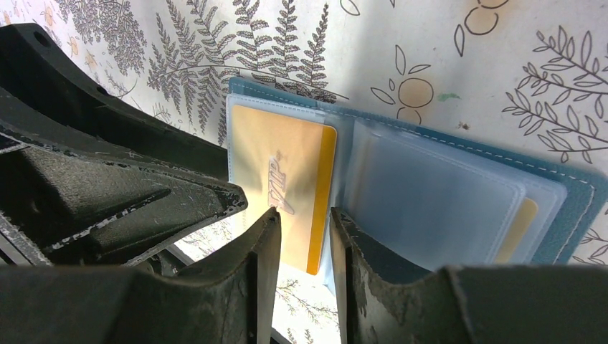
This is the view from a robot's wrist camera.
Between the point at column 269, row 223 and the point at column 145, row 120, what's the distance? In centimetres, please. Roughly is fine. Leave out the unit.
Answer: 9
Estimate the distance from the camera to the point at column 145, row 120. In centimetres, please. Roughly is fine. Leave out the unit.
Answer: 16
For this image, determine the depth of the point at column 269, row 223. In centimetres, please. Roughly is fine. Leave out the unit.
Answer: 12
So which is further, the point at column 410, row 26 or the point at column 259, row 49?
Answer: point at column 259, row 49
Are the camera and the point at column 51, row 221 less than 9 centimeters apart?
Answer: No
